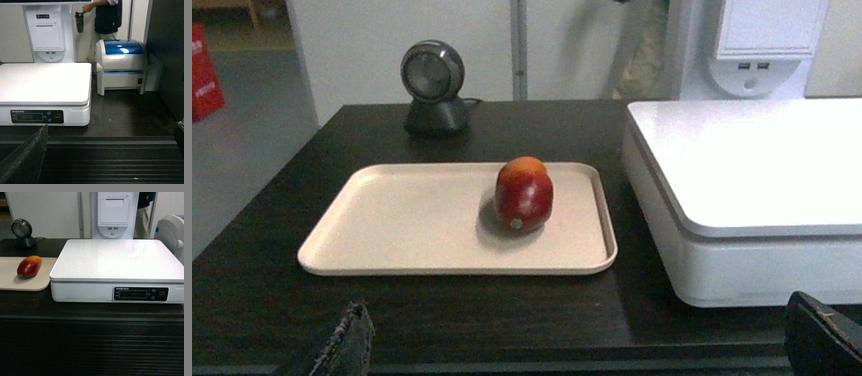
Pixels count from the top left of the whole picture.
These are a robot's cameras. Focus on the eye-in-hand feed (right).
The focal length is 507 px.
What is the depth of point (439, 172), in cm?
64.3
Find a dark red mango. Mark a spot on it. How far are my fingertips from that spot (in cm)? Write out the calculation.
Where the fingertips would meet: at (575, 325), depth ~ 10.0 cm
Dark red mango: at (525, 195), depth ~ 49.5 cm
Ahead = object depth - fingertip depth = 49.5 - 10.0 = 39.5 cm
Right of the fingertips ~ -1.5 cm
Down from the fingertips ~ -3.9 cm
Distance = sqrt(ahead**2 + right**2 + down**2) = sqrt(39.5**2 + (-1.5)**2 + (-3.9)**2) = 39.7 cm
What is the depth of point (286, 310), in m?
0.431
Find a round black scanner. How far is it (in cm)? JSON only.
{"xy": [433, 87], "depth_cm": 74.6}
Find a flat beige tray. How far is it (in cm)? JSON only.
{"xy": [407, 226], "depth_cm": 53.7}
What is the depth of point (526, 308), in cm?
42.5
